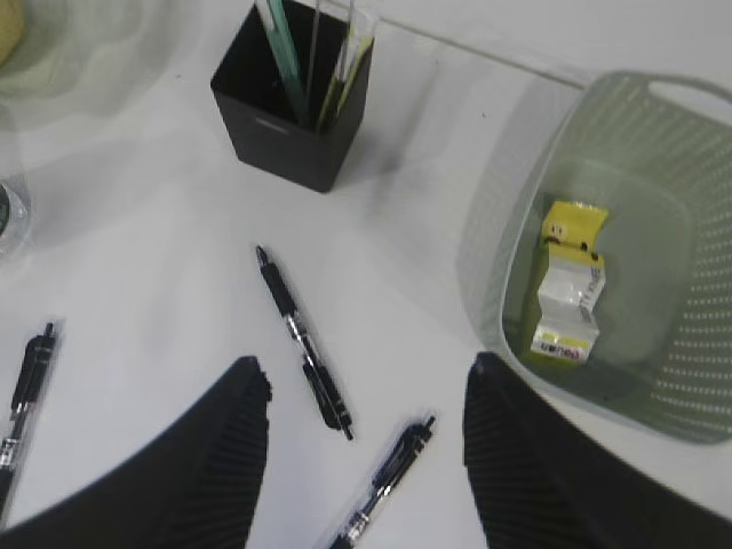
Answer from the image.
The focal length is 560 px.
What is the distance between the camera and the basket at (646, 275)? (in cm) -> I'd say 40.5 centimetres.
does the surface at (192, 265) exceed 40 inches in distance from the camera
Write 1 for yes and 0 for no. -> 0
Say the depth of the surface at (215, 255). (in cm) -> I'd say 39.6 centimetres.
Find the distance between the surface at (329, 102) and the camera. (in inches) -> Approximately 14.4 inches.
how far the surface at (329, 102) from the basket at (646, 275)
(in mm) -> Estimated: 255 millimetres.
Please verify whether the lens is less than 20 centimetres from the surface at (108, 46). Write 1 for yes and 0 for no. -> 0
